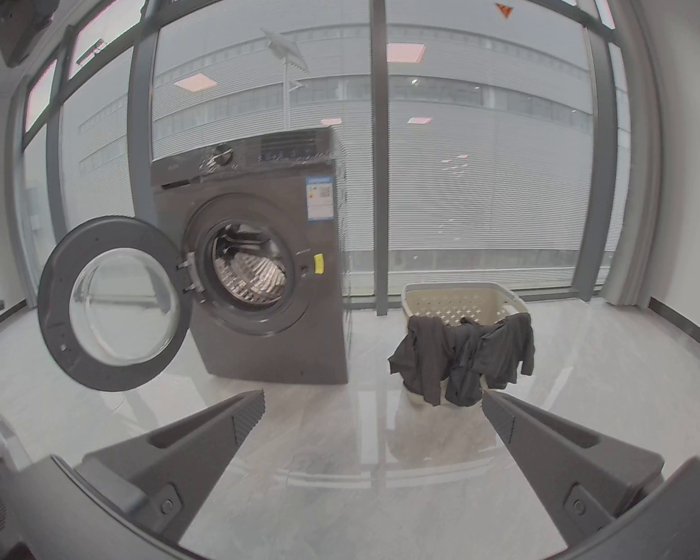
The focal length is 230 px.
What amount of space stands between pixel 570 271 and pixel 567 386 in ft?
3.562

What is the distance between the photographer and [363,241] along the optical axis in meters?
1.247

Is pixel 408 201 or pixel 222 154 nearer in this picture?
pixel 222 154

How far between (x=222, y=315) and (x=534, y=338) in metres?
1.368

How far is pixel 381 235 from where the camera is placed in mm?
1097

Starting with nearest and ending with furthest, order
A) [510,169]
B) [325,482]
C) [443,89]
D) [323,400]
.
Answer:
[325,482] < [323,400] < [443,89] < [510,169]

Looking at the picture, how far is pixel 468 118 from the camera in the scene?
0.964m

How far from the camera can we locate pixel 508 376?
1.818 feet

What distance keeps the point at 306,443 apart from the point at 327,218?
2.123 ft

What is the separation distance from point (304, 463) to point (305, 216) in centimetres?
67.6

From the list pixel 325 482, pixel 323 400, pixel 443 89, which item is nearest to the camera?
pixel 325 482

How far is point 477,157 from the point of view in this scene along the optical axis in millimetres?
1043

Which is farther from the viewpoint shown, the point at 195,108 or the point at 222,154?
the point at 195,108

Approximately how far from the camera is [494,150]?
3.334ft

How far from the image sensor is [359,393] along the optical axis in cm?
78.0

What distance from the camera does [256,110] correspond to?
1.027 metres

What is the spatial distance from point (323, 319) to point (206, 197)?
490 millimetres

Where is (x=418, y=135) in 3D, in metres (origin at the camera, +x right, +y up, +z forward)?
(0.340, 0.735, 1.029)

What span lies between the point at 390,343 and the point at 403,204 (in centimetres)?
71.4

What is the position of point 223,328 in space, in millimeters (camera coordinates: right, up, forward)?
(-437, -168, 743)

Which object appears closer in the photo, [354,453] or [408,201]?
[354,453]

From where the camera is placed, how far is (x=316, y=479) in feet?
1.639

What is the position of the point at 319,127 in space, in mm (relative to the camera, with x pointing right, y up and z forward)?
(-80, 372, 505)
